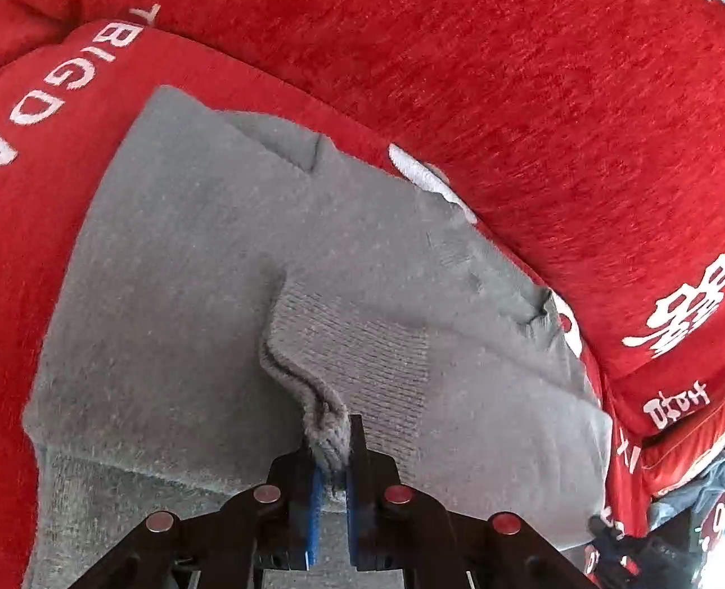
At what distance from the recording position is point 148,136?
111 millimetres

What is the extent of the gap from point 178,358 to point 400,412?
8.5 cm

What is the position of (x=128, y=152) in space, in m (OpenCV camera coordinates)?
(-0.088, -0.059, 0.104)

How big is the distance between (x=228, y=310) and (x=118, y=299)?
3.8cm

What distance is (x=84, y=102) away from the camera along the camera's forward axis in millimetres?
117

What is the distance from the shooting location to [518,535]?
0.06m

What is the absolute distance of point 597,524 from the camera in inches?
8.56

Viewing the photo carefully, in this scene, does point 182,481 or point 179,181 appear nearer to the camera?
point 182,481

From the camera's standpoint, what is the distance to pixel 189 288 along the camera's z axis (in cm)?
10.6

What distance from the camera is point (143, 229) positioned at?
0.10m

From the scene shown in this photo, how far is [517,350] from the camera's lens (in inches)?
8.94

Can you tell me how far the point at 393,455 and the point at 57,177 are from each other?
183 millimetres

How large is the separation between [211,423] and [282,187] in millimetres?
102

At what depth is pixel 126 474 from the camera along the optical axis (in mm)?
77

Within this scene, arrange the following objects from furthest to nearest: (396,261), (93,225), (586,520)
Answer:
(586,520)
(396,261)
(93,225)

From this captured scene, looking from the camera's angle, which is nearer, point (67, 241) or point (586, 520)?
point (67, 241)

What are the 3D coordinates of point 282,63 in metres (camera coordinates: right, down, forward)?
(-0.046, -0.147, 0.180)

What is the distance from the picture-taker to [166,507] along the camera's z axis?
3.15 inches

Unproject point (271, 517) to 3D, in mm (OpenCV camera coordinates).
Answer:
(-21, 52, 67)

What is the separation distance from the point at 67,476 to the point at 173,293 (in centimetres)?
7.0

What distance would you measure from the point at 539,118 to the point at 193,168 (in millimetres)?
190

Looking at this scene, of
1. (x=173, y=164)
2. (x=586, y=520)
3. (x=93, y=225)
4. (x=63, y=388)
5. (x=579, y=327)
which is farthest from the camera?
(x=579, y=327)

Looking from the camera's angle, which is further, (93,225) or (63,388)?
(93,225)
